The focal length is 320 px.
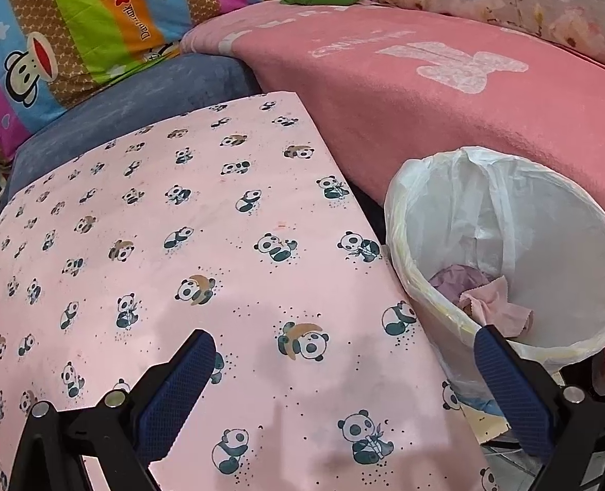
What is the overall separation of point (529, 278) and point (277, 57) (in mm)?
610

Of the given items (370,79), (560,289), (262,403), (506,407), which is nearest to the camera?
(506,407)

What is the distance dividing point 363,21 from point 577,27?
617 mm

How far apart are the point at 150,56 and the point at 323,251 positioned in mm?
1033

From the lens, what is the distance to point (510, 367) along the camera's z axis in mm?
74

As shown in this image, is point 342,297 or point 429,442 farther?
point 342,297

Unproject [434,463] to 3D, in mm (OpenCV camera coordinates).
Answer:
(72, 129, 142)

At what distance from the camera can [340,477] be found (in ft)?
0.484

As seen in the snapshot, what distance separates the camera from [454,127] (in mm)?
351

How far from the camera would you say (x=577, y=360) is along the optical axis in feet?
0.478

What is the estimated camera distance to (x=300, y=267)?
250 millimetres

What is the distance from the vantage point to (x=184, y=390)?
0.290 feet

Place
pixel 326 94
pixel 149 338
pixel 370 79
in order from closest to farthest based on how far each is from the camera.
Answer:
pixel 149 338 → pixel 370 79 → pixel 326 94

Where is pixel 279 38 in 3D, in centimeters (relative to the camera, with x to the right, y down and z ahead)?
(-6.7, -46.3, 60.5)

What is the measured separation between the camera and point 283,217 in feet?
0.950

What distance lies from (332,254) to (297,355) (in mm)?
88

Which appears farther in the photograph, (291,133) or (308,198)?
(291,133)

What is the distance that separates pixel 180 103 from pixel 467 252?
68.9 cm

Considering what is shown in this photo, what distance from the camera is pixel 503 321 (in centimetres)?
33.8

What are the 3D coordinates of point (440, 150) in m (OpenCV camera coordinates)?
(0.182, -0.129, 0.384)

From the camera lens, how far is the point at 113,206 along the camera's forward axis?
34.6cm

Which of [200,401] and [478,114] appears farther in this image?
[478,114]

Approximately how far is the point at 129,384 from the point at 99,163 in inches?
15.31
